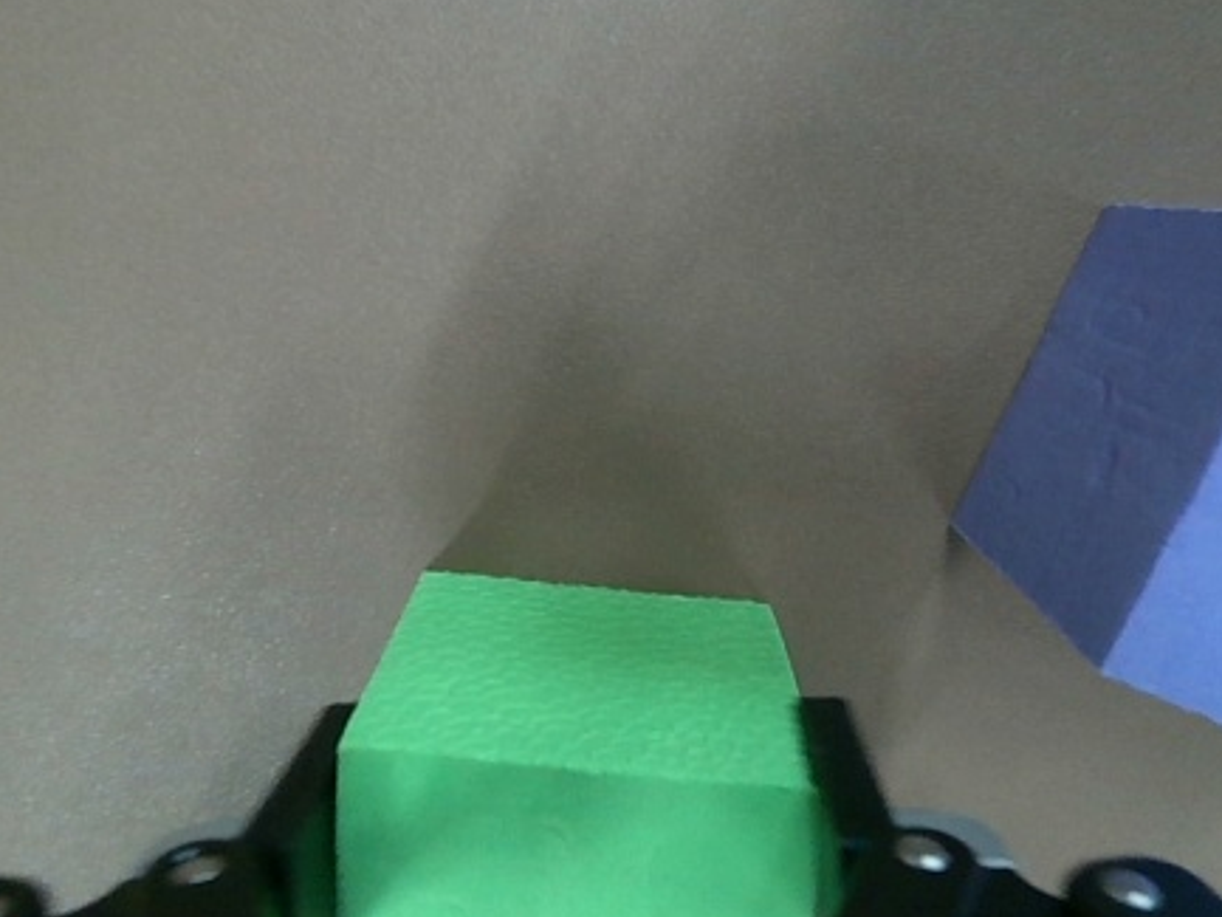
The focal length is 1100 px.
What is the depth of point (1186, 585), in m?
0.128
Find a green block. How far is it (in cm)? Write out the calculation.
Location: (579, 822)
Endpoints: (339, 795), (815, 808)
Apparent span = sqrt((815 - 339)^2 + (808 - 795)^2) = 476 px
True span: about 5.5 cm
Depth = focal length * true span / apparent span = 1100 * 5.5 / 476 = 12.7 cm
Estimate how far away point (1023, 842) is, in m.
0.196
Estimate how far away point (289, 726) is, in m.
0.187
